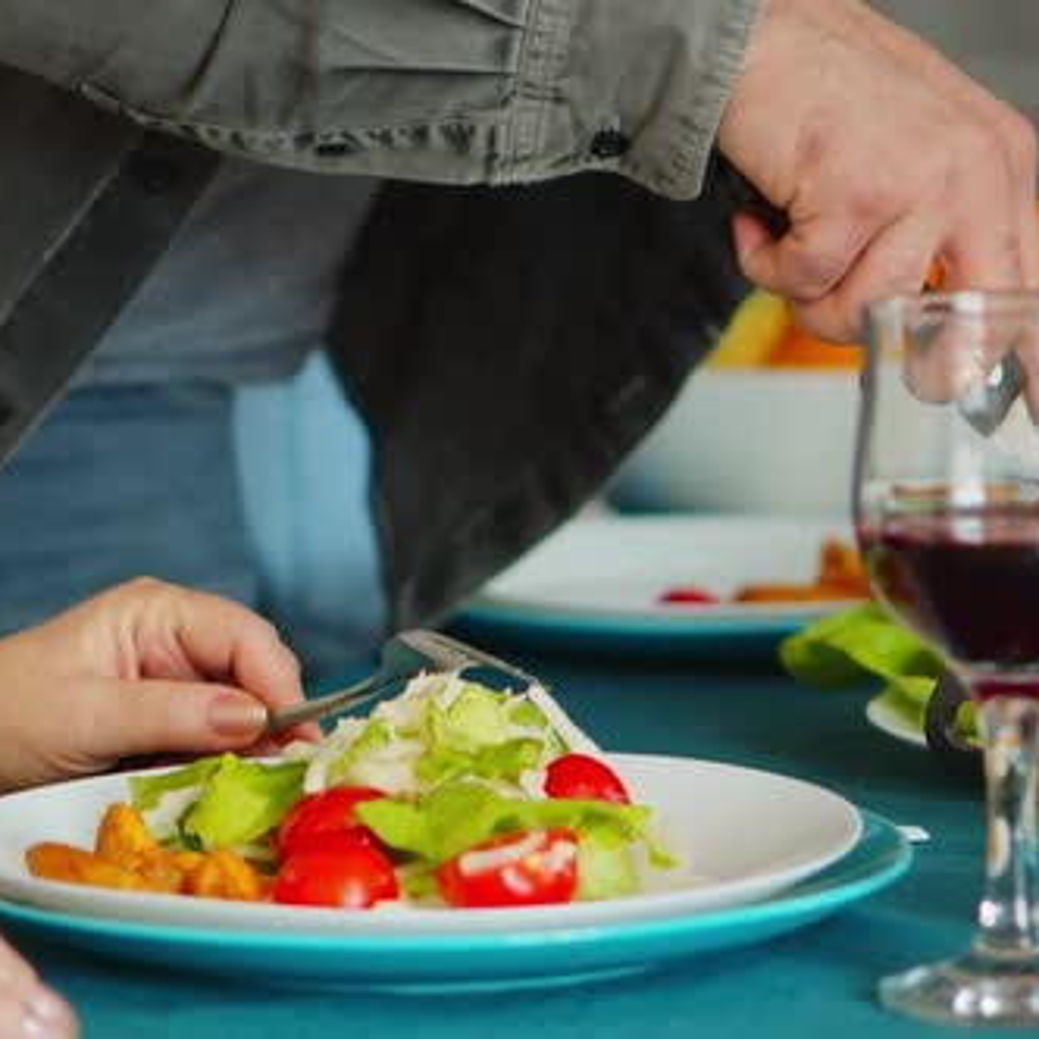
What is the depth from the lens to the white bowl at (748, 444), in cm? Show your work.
Opposite edges: (608, 490), (850, 498)
True size parallel to the image plane: about 15.5 cm
Size in pixels = sqrt((850 - 608)^2 + (498 - 490)^2) = 242 px
Focal length: about 3680 px
Distance = focal length * true size / size in pixels = 3680 * 15.5 / 242 = 235.7 cm
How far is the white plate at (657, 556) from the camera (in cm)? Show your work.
Opposite edges: (475, 595), (845, 605)
True size parallel to the image plane: about 20.2 cm
Size in pixels = sqrt((845 - 475)^2 + (605 - 595)^2) = 370 px
Distance = focal length * true size / size in pixels = 3680 * 20.2 / 370 = 200.9 cm
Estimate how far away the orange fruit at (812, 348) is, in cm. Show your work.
Opposite edges: (779, 335), (858, 366)
True size parallel to the image plane: about 6.4 cm
Size in pixels = sqrt((858 - 779)^2 + (366 - 335)^2) = 85 px
Distance = focal length * true size / size in pixels = 3680 * 6.4 / 85 = 277.1 cm
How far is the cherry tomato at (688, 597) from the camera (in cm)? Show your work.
Opposite edges: (658, 598), (719, 598)
True size parallel to the image plane: about 3.0 cm
Size in pixels = 719 - 658 = 61 px
Distance = focal length * true size / size in pixels = 3680 * 3.0 / 61 = 181.0 cm
